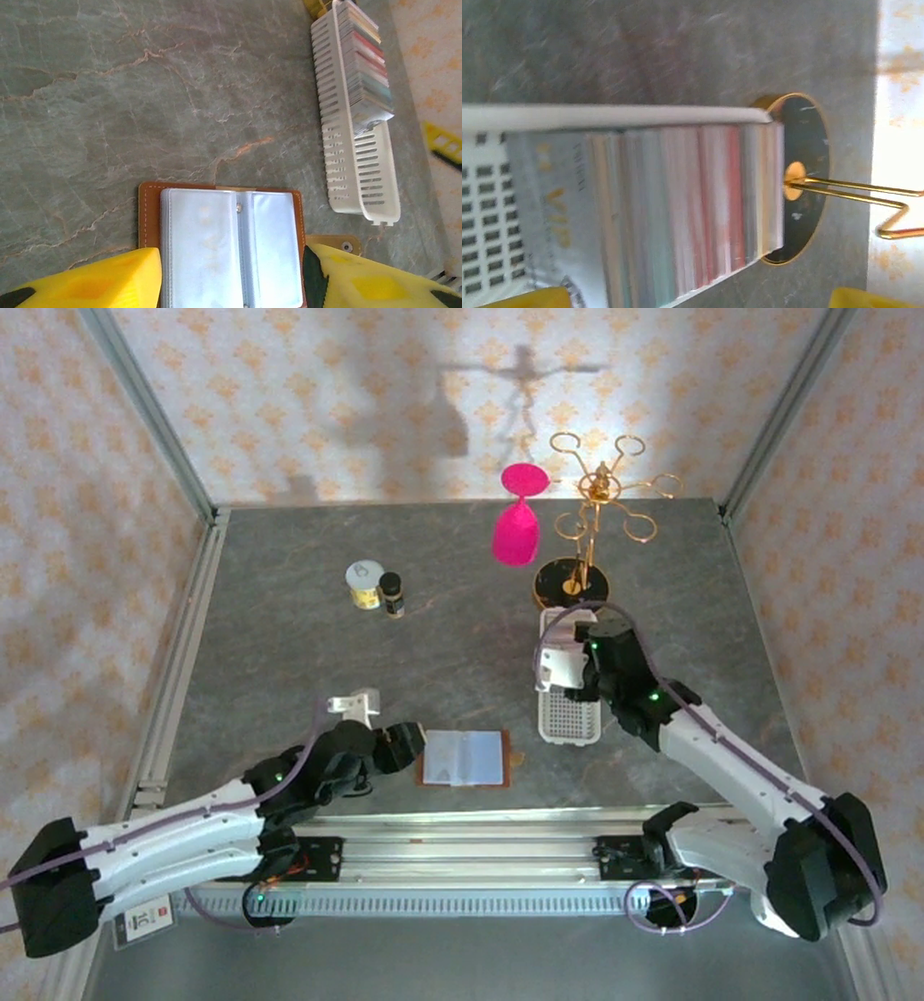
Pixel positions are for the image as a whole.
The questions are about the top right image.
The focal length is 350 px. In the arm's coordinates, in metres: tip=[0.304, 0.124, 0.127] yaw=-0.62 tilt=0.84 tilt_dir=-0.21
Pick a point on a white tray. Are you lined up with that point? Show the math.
White tray: at (465, 203)
Going straight down, the gripper lands at: (585, 245)
Error right in the picture ≈ -0.030 m
Error up in the picture ≈ 0.014 m
Picture right, in the arm's axes = (cos(yaw), sin(yaw)) = (cos(-0.62), sin(-0.62)) = (0.814, -0.581)
Picture up, in the arm's axes = (-sin(yaw), cos(yaw)) = (0.581, 0.814)
Move = error right · picture right + error up · picture up = -0.030 · (0.814, -0.581) + 0.014 · (0.581, 0.814) = (-0.016, 0.029) m
New position = tip + move = (0.304, 0.124) + (-0.016, 0.029) = (0.288, 0.153) m
Distance to move = √((-0.016)² + 0.029²) = 0.033 m
Lined up (within 0.02 m)? 0.033 ≥ 0.02, so no
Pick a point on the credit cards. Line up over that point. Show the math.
Credit cards: at (670, 220)
Going straight down, the gripper lands at: (585, 245)
Error right in the picture ≈ 0.041 m
Error up in the picture ≈ 0.003 m
Picture right, in the arm's axes = (cos(yaw), sin(yaw)) = (cos(-0.62), sin(-0.62)) = (0.814, -0.581)
Picture up, in the arm's axes = (-sin(yaw), cos(yaw)) = (0.581, 0.814)
Move = error right · picture right + error up · picture up = 0.041 · (0.814, -0.581) + 0.003 · (0.581, 0.814) = (0.035, -0.021) m
New position = tip + move = (0.304, 0.124) + (0.035, -0.021) = (0.339, 0.103) m
Distance to move = √(0.035² + (-0.021)²) = 0.041 m
Already lined up (within 0.02 m)? 0.041 ≥ 0.02, so no
